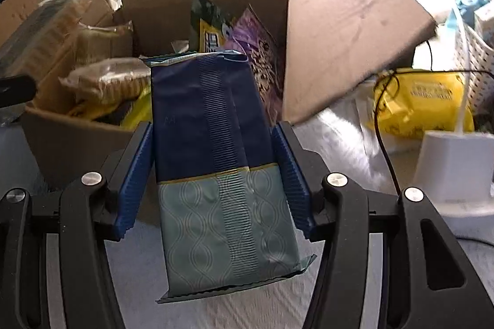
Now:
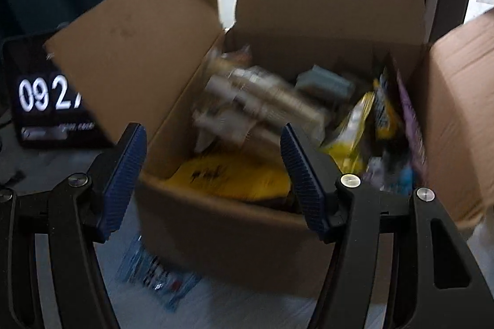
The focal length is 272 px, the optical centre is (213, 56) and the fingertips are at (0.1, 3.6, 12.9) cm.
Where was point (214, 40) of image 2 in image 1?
[100, 19]
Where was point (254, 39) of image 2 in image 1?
[135, 13]
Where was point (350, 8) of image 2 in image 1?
out of view
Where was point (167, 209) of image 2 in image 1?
[38, 128]
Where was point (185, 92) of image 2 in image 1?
[67, 57]
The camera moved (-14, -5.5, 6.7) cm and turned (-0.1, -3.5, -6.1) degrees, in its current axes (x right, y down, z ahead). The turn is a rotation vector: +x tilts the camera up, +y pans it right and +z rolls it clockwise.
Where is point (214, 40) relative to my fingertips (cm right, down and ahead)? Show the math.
In image 1: (100, 19)
Lens distortion: too large to triangulate
Estimated depth: about 32.8 cm
Right of the camera = (x - centre x) * depth / focal length = (214 - 213) * 32.8 / 272 = 0.1 cm
Down from the camera = (y - centre y) * depth / focal length = (40 - 56) * 32.8 / 272 = -1.9 cm
Offset = (right, down, depth) - fingertips = (0.1, -1.9, 32.8) - (0.1, 3.6, 12.9) = (0.0, -5.5, 19.9) cm
If I closed now, would that point be between the fingertips? no
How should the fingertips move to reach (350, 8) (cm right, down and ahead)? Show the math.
In image 1: out of view, so can't triangulate
Estimated depth: about 30.5 cm
Right of the camera: about 17.0 cm
Down from the camera: about -5.9 cm
Offset = (right, down, depth) - fingertips = (17.0, -5.9, 30.5) - (0.1, 3.6, 12.9) = (16.9, -9.5, 17.6) cm
If I closed now, would that point be between the fingertips? no
